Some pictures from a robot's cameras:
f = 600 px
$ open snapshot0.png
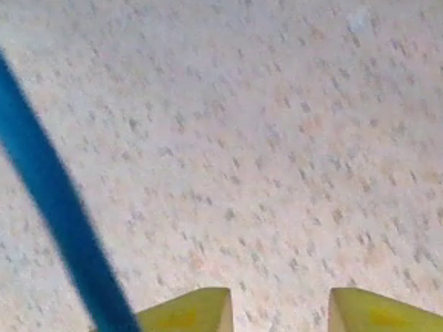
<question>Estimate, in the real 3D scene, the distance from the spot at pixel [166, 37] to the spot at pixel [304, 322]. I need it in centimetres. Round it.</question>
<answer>15 centimetres.</answer>
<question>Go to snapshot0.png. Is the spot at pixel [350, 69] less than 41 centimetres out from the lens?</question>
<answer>Yes.</answer>
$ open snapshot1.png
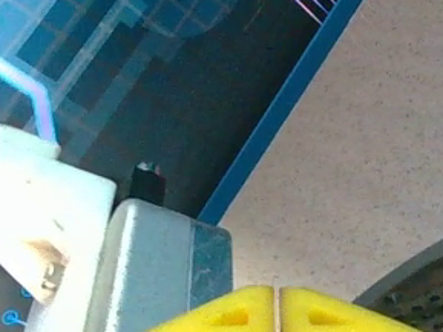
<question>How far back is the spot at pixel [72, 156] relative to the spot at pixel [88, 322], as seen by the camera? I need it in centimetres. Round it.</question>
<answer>60 centimetres.</answer>
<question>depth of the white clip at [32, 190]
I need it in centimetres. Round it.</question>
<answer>13 centimetres.</answer>
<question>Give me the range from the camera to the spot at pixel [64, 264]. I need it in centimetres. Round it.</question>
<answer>12 centimetres.</answer>
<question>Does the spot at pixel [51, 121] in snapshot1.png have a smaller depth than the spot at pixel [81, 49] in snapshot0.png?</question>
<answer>No.</answer>
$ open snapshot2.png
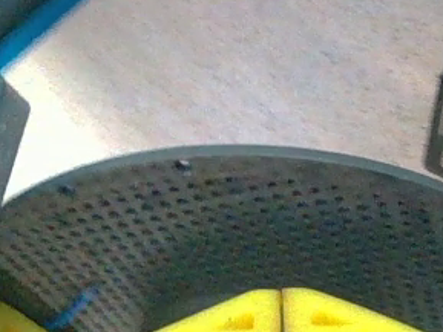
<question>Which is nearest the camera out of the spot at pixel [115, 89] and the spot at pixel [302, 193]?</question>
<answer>The spot at pixel [302, 193].</answer>
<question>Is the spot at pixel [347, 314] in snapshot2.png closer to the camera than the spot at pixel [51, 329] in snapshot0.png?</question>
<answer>Yes.</answer>
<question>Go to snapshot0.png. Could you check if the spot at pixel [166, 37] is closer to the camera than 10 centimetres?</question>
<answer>No.</answer>
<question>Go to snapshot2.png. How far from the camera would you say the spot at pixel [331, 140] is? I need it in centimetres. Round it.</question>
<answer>46 centimetres.</answer>
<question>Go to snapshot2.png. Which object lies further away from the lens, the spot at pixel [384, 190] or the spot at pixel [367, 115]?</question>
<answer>The spot at pixel [367, 115].</answer>
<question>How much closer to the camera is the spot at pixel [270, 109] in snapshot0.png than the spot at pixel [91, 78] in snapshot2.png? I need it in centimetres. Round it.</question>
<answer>38 centimetres.</answer>
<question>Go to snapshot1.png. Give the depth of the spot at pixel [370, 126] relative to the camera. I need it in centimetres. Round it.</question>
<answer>62 centimetres.</answer>
